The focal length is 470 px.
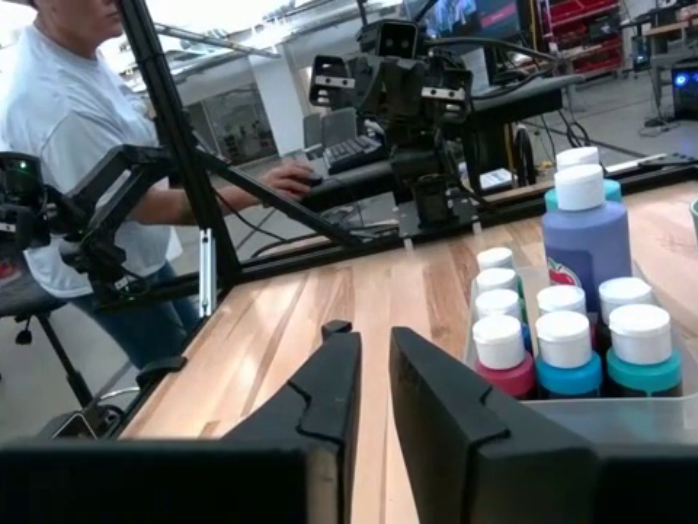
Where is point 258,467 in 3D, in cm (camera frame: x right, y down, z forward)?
(-0.7, 1.5, 3.5)

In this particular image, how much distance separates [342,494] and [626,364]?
23.8cm

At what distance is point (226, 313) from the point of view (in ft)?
2.27

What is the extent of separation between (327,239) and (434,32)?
2.523 feet

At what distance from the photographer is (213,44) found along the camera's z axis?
4813 mm

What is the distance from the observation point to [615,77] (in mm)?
5299

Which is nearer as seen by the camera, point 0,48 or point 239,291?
point 239,291

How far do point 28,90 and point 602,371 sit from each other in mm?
926

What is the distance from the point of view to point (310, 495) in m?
0.04

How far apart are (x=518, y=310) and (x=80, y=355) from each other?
2968 mm

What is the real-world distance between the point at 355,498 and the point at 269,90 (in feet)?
17.07

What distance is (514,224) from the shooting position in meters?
0.72

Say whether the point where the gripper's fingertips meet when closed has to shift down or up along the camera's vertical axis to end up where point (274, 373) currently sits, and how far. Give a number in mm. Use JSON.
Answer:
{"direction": "down", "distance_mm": 99}

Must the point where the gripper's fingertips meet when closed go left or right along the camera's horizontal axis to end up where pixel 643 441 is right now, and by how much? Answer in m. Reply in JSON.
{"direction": "right", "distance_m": 0.149}

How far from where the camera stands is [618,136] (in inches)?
175.14

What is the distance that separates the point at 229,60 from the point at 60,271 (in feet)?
15.12

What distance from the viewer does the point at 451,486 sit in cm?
6.7

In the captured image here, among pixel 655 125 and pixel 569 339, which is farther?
pixel 655 125

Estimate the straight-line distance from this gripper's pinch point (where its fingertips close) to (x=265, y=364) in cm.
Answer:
43.4

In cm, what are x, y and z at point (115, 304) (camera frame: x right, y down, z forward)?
(-42.3, 7.8, 83.5)

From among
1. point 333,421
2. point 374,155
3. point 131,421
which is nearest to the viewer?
point 333,421

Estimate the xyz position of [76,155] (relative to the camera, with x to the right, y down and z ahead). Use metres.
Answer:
(-0.472, -0.185, 0.794)

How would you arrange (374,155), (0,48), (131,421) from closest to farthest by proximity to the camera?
(131,421) → (374,155) → (0,48)

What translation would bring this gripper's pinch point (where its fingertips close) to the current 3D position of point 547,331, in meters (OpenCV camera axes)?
(0.102, 0.019, 0.153)

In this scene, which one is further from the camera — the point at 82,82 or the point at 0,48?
the point at 0,48

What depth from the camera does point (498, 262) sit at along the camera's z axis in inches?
14.41

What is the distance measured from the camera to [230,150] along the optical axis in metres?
4.99
